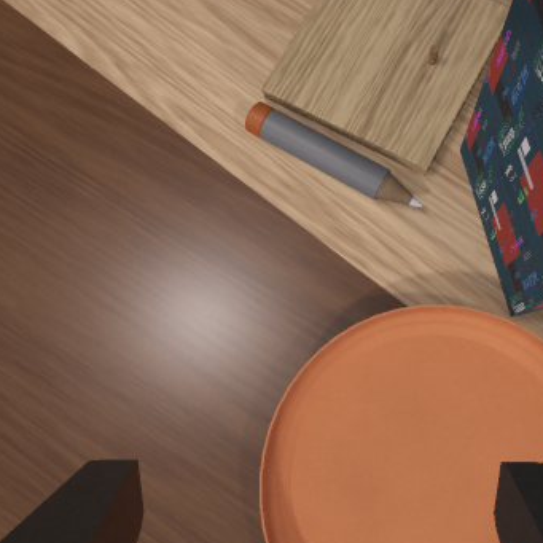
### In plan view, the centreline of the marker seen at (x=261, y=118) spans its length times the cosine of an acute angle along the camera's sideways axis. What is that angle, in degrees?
32°

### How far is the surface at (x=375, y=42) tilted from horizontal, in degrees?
0°

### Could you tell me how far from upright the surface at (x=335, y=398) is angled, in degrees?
90°

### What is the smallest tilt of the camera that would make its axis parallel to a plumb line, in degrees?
14°

